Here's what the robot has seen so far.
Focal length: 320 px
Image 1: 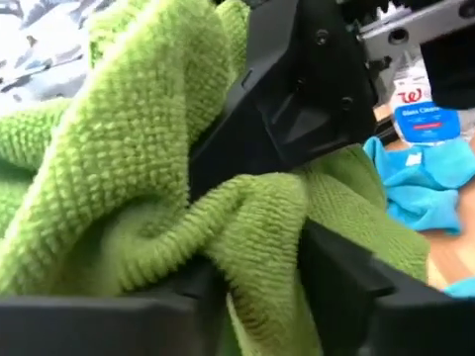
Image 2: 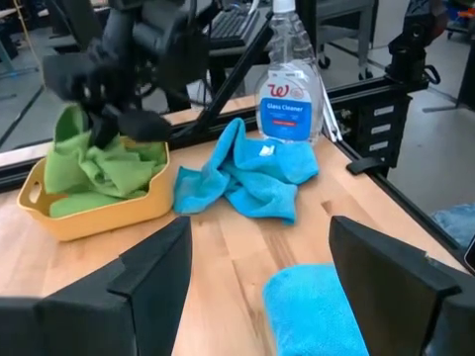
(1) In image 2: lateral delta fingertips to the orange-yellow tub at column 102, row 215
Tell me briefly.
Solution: About 7 inches left.
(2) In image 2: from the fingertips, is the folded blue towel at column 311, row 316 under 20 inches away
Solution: yes
